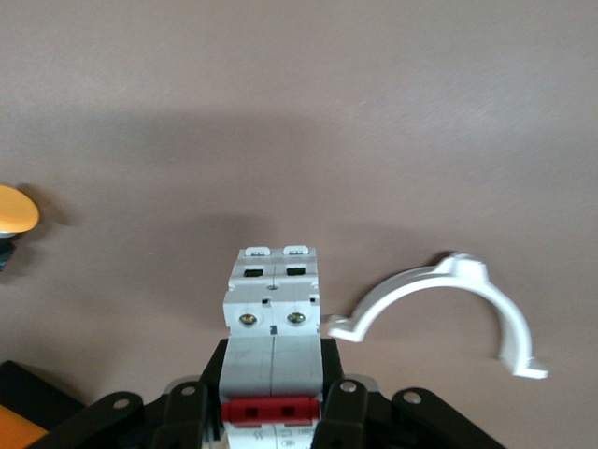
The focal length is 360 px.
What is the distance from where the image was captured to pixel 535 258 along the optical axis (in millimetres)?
245

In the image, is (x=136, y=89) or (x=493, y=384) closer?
(x=136, y=89)

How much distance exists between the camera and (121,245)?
10.11 inches

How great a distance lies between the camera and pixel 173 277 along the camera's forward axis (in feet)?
0.858

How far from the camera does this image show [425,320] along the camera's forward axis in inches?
10.28

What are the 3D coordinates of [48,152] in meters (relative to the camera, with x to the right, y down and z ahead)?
(-0.170, -0.050, 0.241)

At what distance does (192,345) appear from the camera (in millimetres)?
276

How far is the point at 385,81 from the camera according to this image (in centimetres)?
22.0

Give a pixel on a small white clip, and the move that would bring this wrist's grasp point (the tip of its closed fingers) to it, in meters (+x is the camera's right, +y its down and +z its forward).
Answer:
(460, 272), offset (0.114, -0.029, 0.070)

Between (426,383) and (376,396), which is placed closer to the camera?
(376,396)

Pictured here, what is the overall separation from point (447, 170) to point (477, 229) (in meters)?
0.046

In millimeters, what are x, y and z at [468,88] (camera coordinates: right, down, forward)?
(102, -84, 218)

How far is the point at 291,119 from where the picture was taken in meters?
0.228

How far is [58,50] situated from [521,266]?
0.334 m

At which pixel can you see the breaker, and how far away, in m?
(272, 313), 0.135 m

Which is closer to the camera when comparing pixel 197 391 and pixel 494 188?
pixel 197 391

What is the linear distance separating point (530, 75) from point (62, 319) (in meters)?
0.365

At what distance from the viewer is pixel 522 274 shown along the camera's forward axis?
0.816 ft

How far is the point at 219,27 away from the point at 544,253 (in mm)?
257
